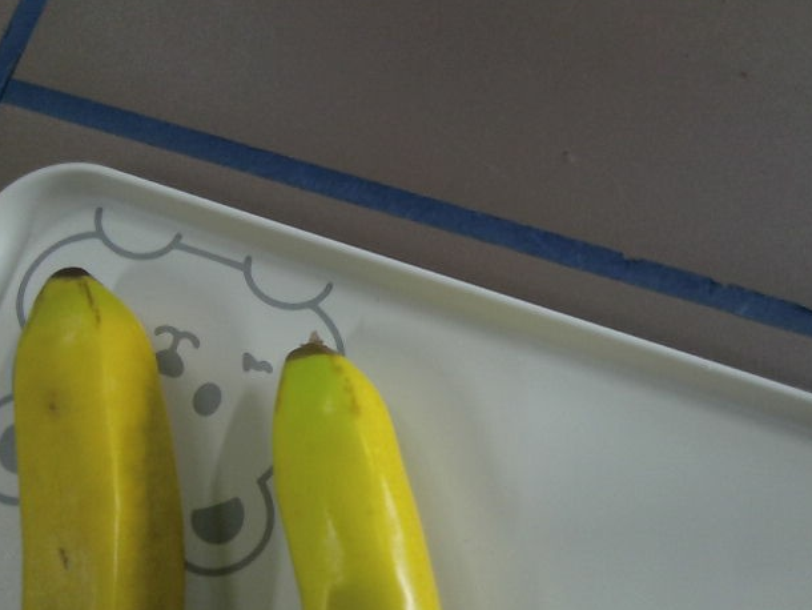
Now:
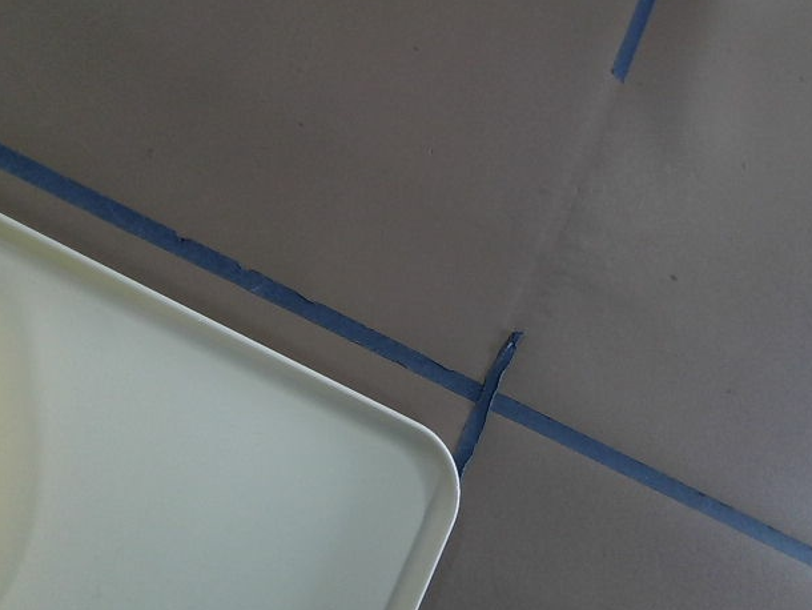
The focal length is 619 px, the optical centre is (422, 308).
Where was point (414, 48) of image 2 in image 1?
out of view
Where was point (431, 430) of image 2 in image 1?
out of view
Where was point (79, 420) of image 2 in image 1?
[572, 523]
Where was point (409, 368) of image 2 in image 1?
out of view
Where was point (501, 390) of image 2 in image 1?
out of view
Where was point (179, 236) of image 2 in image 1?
[628, 258]
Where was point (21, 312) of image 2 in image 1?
[472, 392]
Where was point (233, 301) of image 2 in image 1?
[719, 332]
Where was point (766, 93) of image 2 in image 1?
out of view
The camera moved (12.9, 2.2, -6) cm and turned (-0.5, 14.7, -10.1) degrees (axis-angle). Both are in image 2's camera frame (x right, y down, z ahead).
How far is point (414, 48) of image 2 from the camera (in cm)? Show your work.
In image 1: out of view, so can't triangulate
Depth by eye: about 33.3 cm
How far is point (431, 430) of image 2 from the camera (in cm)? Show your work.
In image 1: out of view, so can't triangulate
Depth by eye: about 30.4 cm
